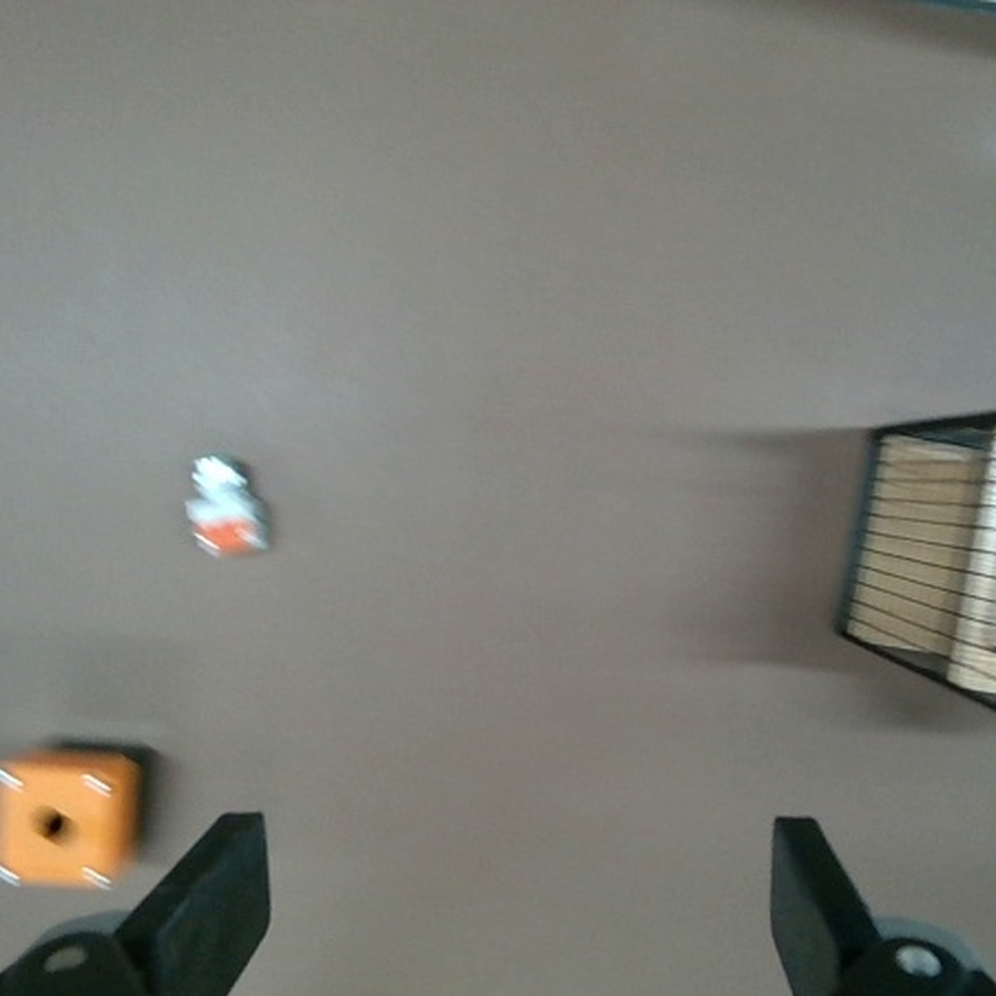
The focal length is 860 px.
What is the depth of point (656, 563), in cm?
63.1
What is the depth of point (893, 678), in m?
0.65
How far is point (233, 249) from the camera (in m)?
0.59
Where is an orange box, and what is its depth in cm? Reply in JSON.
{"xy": [63, 802], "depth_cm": 56.1}
